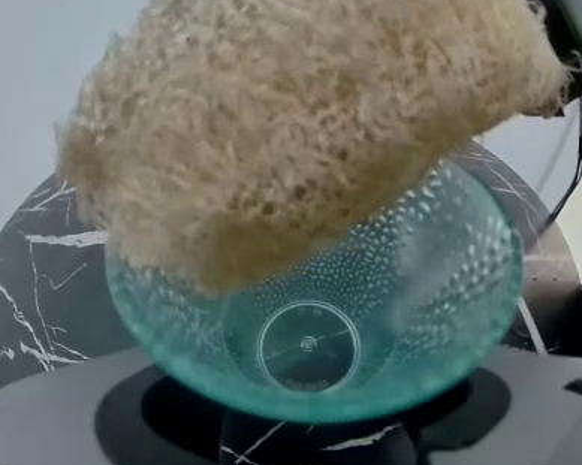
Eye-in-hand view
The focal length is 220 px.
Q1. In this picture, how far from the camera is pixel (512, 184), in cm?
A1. Approximately 22.1 centimeters.

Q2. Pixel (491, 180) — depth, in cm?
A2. Approximately 22.8 centimeters.

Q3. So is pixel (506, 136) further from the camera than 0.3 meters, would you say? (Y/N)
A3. Y.

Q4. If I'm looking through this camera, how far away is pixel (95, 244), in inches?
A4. Approximately 6.7 inches.

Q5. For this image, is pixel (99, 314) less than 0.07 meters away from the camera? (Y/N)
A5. N.

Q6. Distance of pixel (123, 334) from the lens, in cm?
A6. Approximately 11.5 centimeters.

